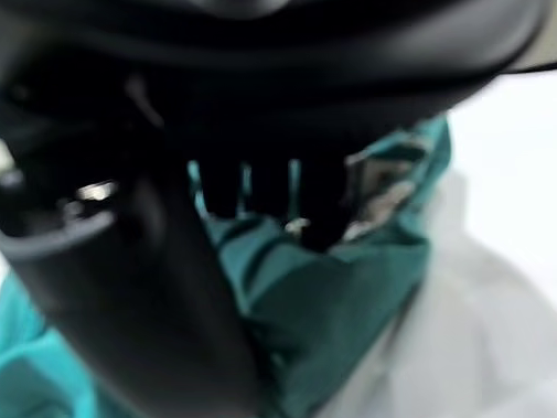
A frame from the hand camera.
When the surface at 418,298 and the surface at 72,306 are compared by camera distance, the farther is the surface at 418,298.
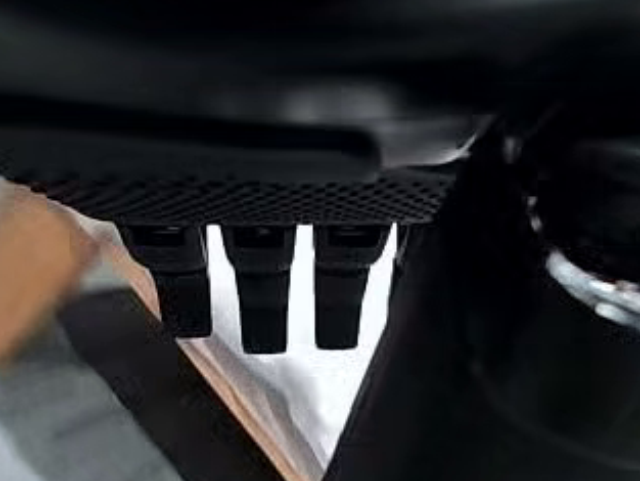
When the surface at 29,471 and the surface at 522,148 are compared by camera distance, the farther is the surface at 29,471.
